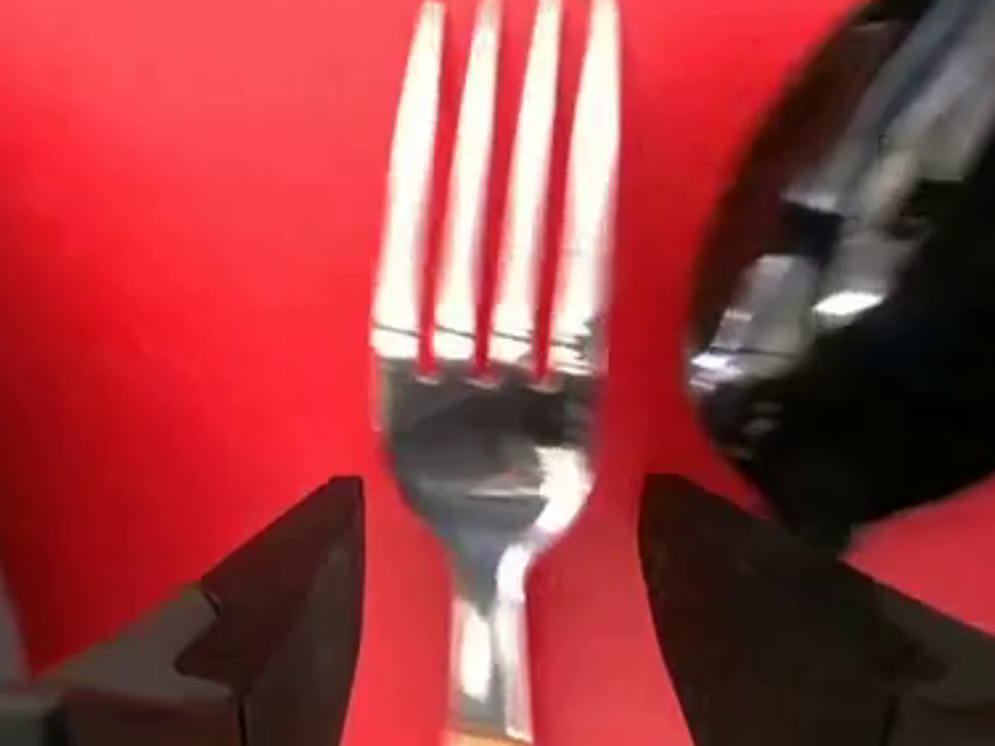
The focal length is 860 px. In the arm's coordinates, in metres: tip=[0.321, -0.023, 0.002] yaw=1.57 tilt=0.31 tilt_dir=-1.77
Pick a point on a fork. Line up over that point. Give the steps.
Fork: pixel (490, 443)
Going straight down, the gripper lands at: (498, 505)
Gap right in the image ≈ -0.001 m
Gap up in the image ≈ 0.009 m
Image right, in the arm's axes = (cos(yaw), sin(yaw)) = (cos(1.57), sin(1.57)) = (0.001, 1.000)
Image up, in the arm's axes = (-sin(yaw), cos(yaw)) = (-1.000, 0.001)
Move = gap right × image right + gap up × image up = -0.001 × (0.001, 1.000) + 0.009 × (-1.000, 0.001) = (-0.009, -0.001) m
Target = tip + move = (0.321, -0.023) + (-0.009, -0.001) = (0.312, -0.024) m
Distance to move = √((-0.009)² + (-0.001)²) = 0.009 m
Lined up already (within 0.02 m)? 0.009 < 0.02, so yes
